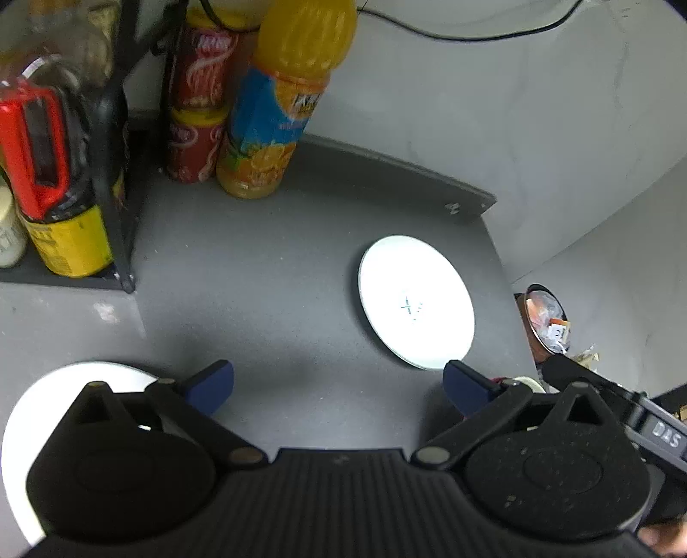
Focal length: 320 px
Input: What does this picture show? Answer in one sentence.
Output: It shows a two-fingered gripper over a grey counter with white round dishes, a bottle of orange drink and a black rack of containers.
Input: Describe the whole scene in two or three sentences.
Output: A black gripper with dark blue pads reaches over a grey surface that has a white round dish near the middle and another white round item at the lower left. At the back are an orange drink bottle, two stacked red containers and a black rack holding jars and a container with a red handle. A pale marbled wall with a black cable running across it is behind them.
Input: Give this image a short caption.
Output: Gripper above a grey counter with white dishes
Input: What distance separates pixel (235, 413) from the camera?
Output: About 10.0 inches.
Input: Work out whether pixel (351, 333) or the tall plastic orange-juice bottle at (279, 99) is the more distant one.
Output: Looks like pixel (351, 333).
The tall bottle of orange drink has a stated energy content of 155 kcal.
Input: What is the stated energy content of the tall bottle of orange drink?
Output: 155 kcal
